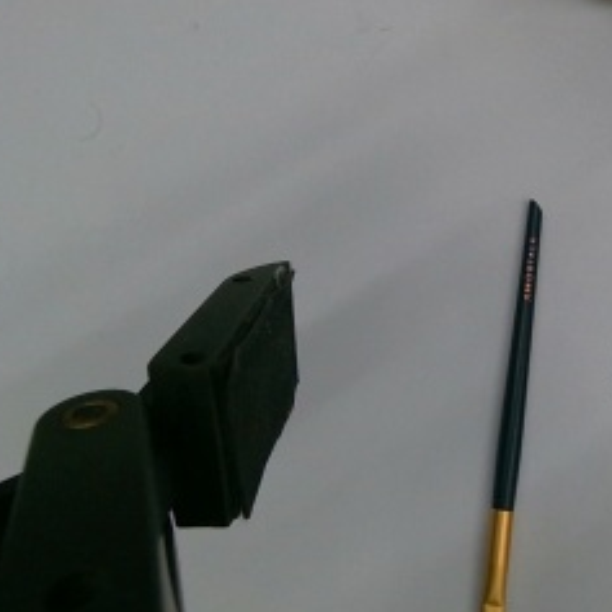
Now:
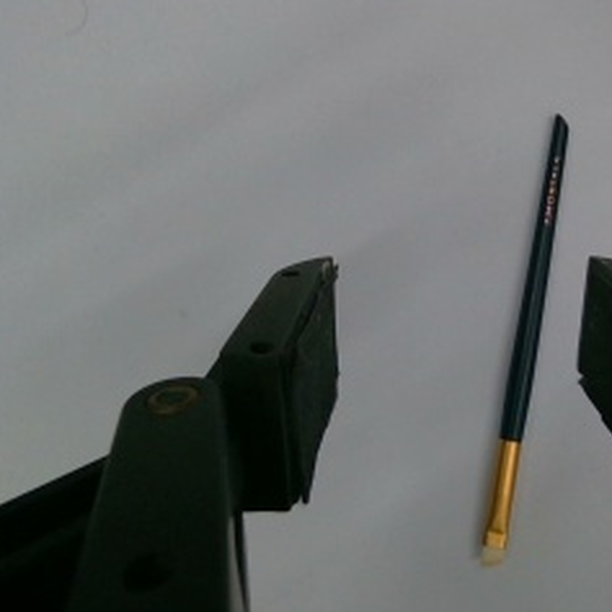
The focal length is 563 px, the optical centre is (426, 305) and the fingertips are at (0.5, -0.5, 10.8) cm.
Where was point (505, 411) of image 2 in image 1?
[495, 480]
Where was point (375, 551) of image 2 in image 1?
out of view
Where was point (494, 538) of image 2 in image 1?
[491, 610]
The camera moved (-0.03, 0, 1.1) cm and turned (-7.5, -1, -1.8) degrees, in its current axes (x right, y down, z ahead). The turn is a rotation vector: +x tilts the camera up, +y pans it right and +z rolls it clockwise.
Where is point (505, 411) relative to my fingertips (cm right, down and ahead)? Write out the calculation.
In image 1: (495, 480)
Lens distortion: small
Without the rotation = (495, 480) rotated by (7.5, 1, 1.8) degrees = (498, 404)
Shift in x = 498 - 505 = -7 px, too small to triangulate
Depth ≈ 18.6 cm
Right of the camera = (x - centre x) · depth / focal length = (505 - 426) · 18.6 / 563 = 2.6 cm
Down from the camera = (y - centre y) · depth / focal length = (411 - 305) · 18.6 / 563 = 3.5 cm
Offset = (right, down, depth) - fingertips = (2.6, 3.5, 18.6) - (0.5, -0.5, 10.8) = (2.1, 4.0, 7.8) cm
Between the fingers? no
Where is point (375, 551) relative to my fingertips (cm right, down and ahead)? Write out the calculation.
In image 1: out of view, so can't triangulate
Depth ≈ 18.5 cm
Right of the camera = (x - centre x) · depth / focal length = (375 - 426) · 18.5 / 563 = -1.7 cm
Down from the camera = (y - centre y) · depth / focal length = (551 - 305) · 18.5 / 563 = 8.1 cm
Offset = (right, down, depth) - fingertips = (-1.7, 8.1, 18.5) - (0.5, -0.5, 10.8) = (-2.2, 8.6, 7.7) cm
Between the fingers? no
